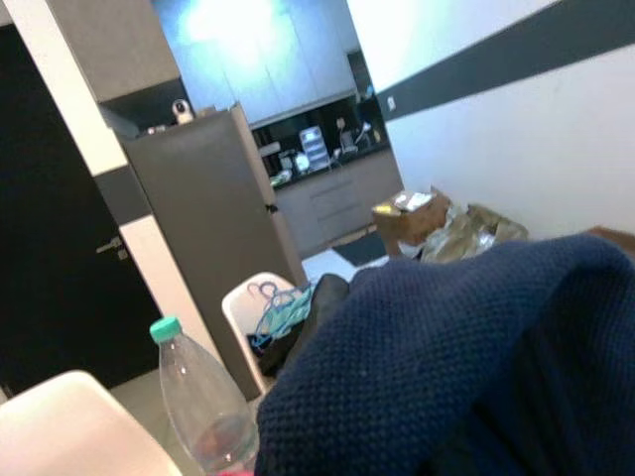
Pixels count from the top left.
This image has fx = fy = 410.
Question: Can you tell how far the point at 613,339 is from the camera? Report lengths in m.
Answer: 0.074 m

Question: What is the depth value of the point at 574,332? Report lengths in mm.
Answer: 77 mm

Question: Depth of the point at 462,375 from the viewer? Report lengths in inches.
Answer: 2.4 in

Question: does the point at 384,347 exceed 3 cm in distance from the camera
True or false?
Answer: true

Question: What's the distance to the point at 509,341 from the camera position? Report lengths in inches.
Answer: 2.6 in

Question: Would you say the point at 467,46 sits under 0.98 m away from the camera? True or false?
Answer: false

